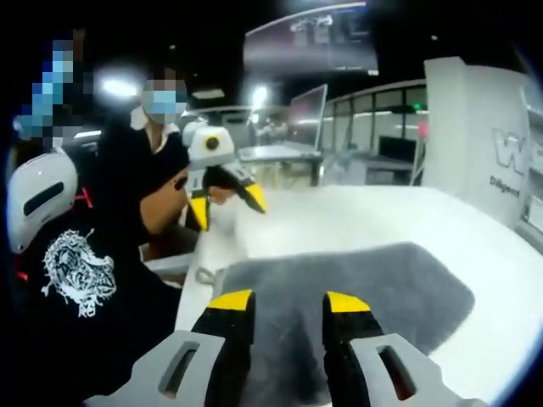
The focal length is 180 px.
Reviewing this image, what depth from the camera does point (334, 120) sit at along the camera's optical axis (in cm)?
482.4

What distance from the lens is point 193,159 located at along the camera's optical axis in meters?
0.261

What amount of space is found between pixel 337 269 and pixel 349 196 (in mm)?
394

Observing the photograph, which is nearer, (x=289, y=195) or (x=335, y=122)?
(x=289, y=195)

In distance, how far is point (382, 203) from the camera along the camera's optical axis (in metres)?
0.523

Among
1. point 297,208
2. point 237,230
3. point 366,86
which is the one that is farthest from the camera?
point 366,86

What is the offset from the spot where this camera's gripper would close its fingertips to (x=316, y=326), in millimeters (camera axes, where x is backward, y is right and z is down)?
(-21, 22, 58)

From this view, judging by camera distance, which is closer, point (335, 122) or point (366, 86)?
point (366, 86)

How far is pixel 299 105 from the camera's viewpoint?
67.9 centimetres

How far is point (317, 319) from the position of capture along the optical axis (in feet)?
0.517

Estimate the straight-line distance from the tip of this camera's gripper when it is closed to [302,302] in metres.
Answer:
0.068

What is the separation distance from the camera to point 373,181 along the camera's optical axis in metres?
2.125

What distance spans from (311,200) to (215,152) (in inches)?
12.98

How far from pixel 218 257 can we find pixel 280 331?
165 millimetres

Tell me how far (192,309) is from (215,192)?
213 mm

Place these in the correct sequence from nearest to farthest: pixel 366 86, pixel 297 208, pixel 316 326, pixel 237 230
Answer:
pixel 316 326 < pixel 237 230 < pixel 297 208 < pixel 366 86

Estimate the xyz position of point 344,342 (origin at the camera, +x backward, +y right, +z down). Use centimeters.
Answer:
(-5.7, 2.5, 5.4)

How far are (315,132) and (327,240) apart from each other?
1.311ft

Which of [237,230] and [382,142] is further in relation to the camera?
[382,142]

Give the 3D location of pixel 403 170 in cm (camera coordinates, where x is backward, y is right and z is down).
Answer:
(-215.0, 175.1, -61.5)

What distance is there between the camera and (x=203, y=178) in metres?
0.266

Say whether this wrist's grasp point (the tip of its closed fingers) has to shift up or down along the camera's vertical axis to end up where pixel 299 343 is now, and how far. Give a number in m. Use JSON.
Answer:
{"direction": "down", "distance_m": 0.065}

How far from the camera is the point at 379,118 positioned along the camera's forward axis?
335.5cm

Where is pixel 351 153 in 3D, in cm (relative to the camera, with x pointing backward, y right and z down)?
(-221.3, 92.2, -79.8)

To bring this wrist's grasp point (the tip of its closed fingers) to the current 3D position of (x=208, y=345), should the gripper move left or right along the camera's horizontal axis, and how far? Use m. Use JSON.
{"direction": "left", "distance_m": 0.042}

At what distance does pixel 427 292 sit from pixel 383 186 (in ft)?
2.171

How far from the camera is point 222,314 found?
0.081 metres
